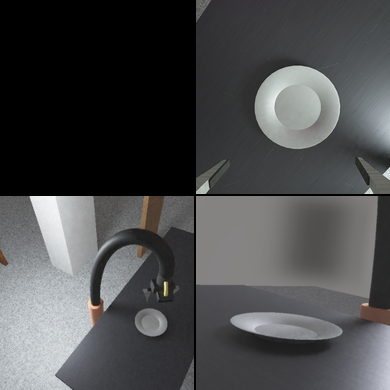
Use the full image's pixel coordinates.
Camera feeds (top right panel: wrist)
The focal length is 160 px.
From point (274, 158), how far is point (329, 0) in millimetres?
340

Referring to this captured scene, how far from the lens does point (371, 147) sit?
340mm

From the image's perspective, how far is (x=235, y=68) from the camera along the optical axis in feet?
1.083

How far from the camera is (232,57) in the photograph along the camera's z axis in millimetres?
327

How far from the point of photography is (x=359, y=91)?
32.2 cm

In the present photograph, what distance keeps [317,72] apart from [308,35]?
7.6 centimetres

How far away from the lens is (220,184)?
0.374 m

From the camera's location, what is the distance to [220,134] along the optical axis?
1.163 ft

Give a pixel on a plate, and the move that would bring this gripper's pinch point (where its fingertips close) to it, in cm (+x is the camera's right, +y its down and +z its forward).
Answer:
[297,107], offset (1.0, -2.4, 21.8)

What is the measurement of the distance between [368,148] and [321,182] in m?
0.131

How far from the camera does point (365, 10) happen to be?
29.7 centimetres

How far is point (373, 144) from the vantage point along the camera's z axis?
0.339 meters

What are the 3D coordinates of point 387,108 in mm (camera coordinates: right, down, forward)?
(201, 25, 324)

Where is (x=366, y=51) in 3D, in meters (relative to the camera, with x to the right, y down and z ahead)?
(0.147, -0.092, 0.308)
